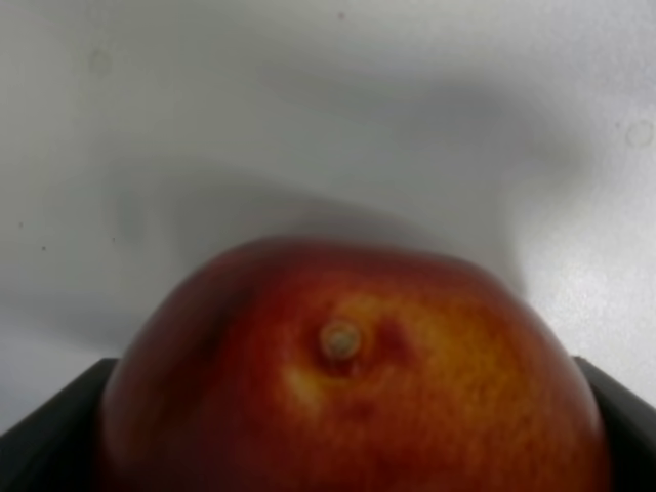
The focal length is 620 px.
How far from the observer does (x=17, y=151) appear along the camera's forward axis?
0.425 ft

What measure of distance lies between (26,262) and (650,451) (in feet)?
0.41

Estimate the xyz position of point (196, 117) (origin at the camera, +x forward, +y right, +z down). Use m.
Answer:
(0.123, -0.026, -0.026)

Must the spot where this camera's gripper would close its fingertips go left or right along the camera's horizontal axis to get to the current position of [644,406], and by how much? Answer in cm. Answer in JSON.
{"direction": "right", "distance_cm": 4.5}

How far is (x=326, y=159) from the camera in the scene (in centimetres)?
12.3

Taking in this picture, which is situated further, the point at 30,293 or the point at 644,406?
the point at 30,293

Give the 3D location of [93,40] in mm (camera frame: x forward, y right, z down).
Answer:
(120, -45, -40)

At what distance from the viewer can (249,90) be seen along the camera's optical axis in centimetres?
12.0

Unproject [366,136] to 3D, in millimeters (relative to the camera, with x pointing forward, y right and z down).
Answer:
(121, 8, -22)

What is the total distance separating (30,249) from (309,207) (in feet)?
0.21

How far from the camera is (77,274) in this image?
0.455ft

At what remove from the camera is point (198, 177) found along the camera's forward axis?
0.418ft

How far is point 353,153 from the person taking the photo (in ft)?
0.40

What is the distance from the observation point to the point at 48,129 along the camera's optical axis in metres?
0.13

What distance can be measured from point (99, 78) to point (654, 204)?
4.33 inches

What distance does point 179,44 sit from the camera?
0.12m

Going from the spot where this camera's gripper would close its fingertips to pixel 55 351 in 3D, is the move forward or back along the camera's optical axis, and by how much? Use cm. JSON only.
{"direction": "forward", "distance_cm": 2.7}

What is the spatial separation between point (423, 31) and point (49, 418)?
89mm

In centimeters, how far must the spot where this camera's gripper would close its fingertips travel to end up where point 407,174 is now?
4.7

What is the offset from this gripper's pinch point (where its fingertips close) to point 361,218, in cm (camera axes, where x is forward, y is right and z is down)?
(0.7, 0.3, -3.7)

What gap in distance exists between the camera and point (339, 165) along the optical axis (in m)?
0.12

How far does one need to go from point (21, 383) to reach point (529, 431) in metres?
0.12

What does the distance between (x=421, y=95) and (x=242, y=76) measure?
3.4 centimetres
